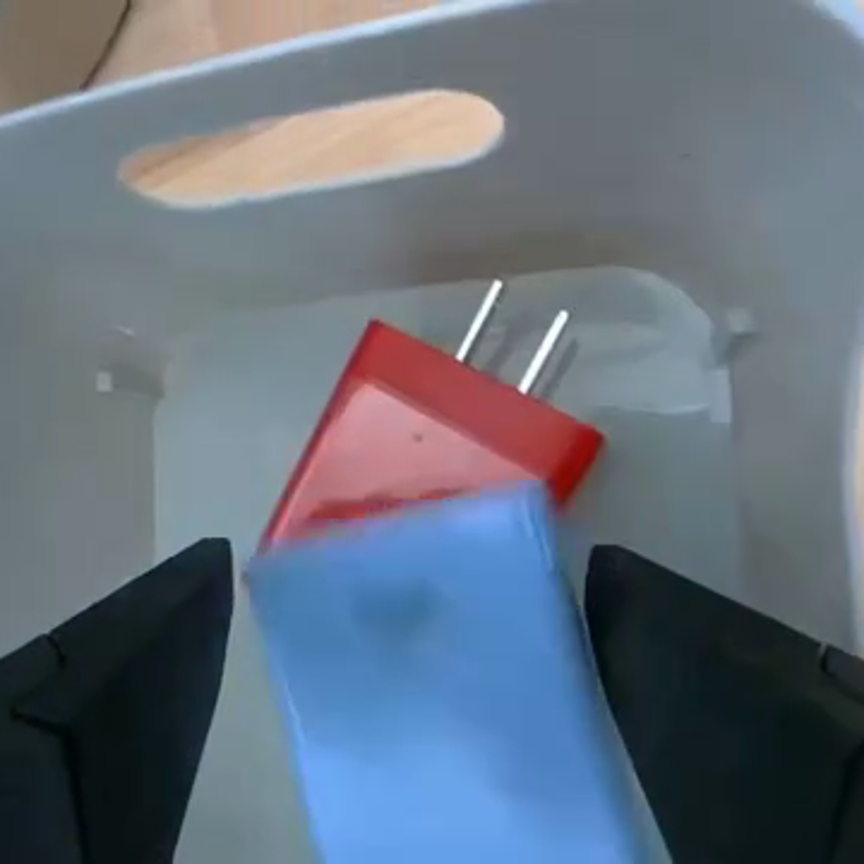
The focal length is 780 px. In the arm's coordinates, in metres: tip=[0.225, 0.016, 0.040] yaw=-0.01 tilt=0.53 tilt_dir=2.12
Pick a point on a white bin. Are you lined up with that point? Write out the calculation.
White bin: at (82, 339)
Going straight down, the gripper lands at: (405, 574)
Error right in the picture ≈ -0.071 m
Error up in the picture ≈ 0.043 m
Picture right, in the arm's axes = (cos(yaw), sin(yaw)) = (cos(-0.01), sin(-0.01)) = (1.000, -0.010)
Picture up, in the arm's axes = (-sin(yaw), cos(yaw)) = (0.010, 1.000)
Move = error right × picture right + error up × picture up = -0.071 × (1.000, -0.010) + 0.043 × (0.010, 1.000) = (-0.071, 0.044) m
Target = tip + move = (0.225, 0.016) + (-0.071, 0.044) = (0.154, 0.060) m
Length of the move = √((-0.071)² + 0.044²) = 0.084 m
Lined up (within 0.02 m)? 0.084 ≥ 0.02, so no
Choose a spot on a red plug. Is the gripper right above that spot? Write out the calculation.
Red plug: at (430, 433)
Going straight down, the gripper lands at: (405, 574)
Error right in the picture ≈ 0.001 m
Error up in the picture ≈ 0.022 m
Picture right, in the arm's axes = (cos(yaw), sin(yaw)) = (cos(-0.01), sin(-0.01)) = (1.000, -0.010)
Picture up, in the arm's axes = (-sin(yaw), cos(yaw)) = (0.010, 1.000)
Move = error right × picture right + error up × picture up = 0.001 × (1.000, -0.010) + 0.022 × (0.010, 1.000) = (0.001, 0.022) m
Target = tip + move = (0.225, 0.016) + (0.001, 0.022) = (0.226, 0.038) m
Length of the move = √(0.001² + 0.022²) = 0.022 m
Lined up (within 0.02 m)? 0.022 ≥ 0.02, so no
